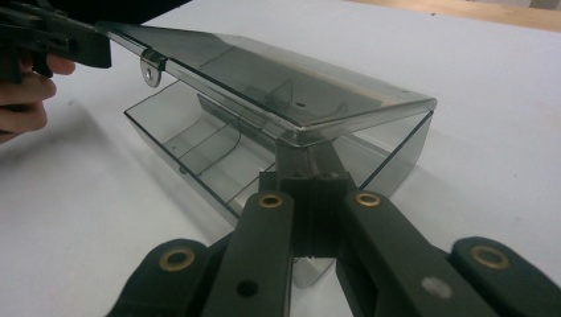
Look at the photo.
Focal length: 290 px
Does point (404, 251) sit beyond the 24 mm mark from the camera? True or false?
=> true
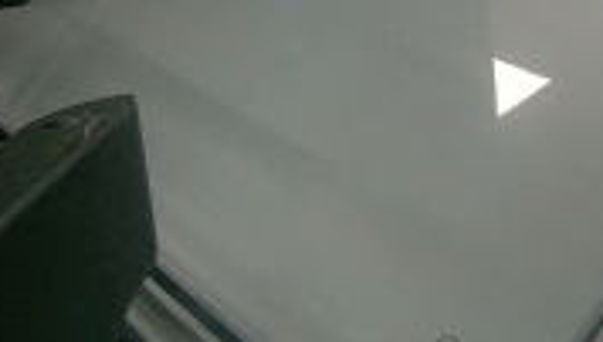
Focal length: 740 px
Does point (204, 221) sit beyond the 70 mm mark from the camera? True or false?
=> true
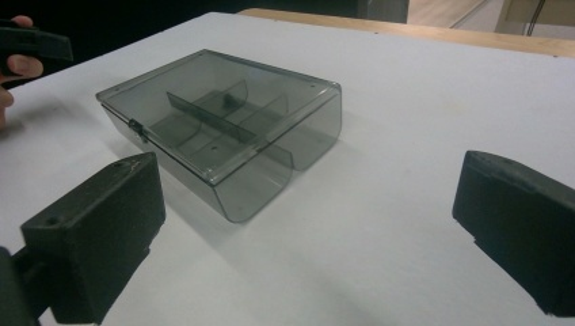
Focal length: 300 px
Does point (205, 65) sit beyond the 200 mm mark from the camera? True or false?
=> true
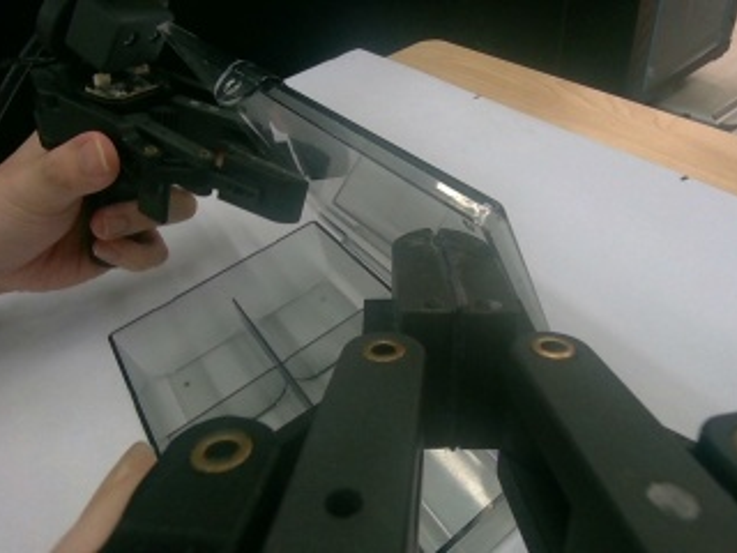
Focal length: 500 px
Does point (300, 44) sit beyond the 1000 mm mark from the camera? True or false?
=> false
